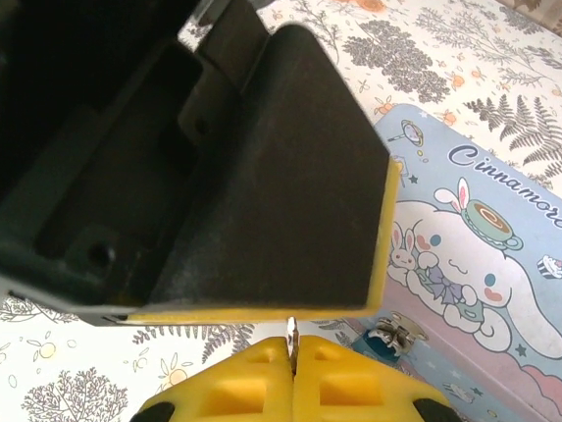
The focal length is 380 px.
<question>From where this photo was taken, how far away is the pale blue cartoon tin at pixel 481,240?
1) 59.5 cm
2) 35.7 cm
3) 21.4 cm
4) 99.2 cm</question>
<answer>3) 21.4 cm</answer>
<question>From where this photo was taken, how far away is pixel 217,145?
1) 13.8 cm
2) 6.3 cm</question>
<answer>2) 6.3 cm</answer>
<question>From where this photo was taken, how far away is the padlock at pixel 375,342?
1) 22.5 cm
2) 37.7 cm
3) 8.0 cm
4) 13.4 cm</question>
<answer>1) 22.5 cm</answer>
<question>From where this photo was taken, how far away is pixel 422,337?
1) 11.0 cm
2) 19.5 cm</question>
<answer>2) 19.5 cm</answer>
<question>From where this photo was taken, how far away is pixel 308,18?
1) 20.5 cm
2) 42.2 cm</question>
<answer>2) 42.2 cm</answer>
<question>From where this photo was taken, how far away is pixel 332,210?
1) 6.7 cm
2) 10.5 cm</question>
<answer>1) 6.7 cm</answer>
